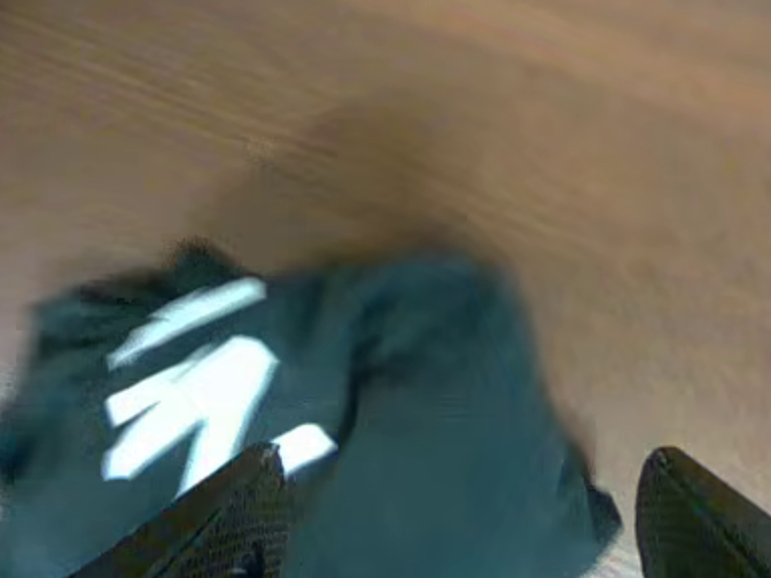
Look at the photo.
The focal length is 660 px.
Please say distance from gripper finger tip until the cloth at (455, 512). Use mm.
201
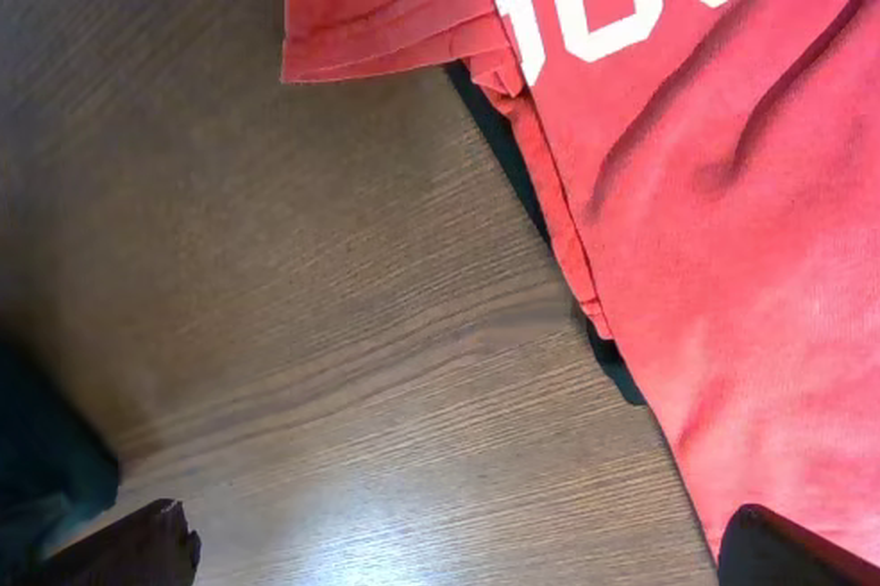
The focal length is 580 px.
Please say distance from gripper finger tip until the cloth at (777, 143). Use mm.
141
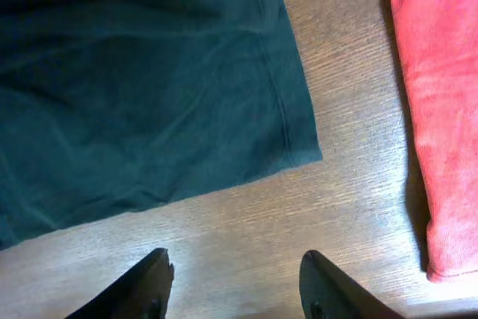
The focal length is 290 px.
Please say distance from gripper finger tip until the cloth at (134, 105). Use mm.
183
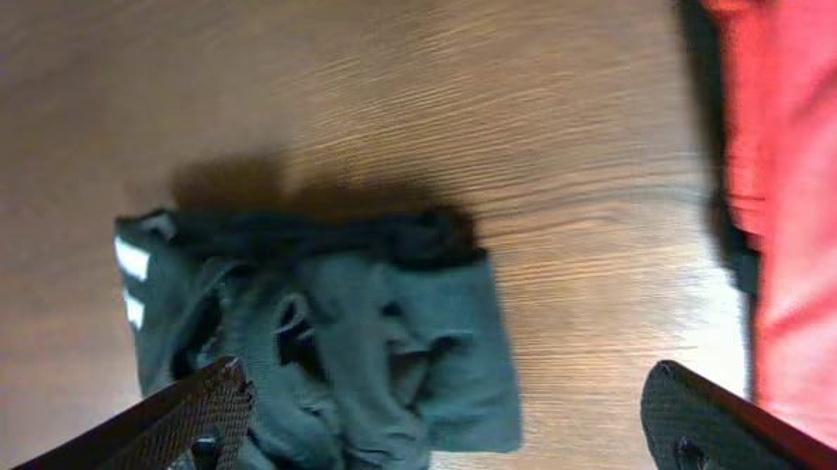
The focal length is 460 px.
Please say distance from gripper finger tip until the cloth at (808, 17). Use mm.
163
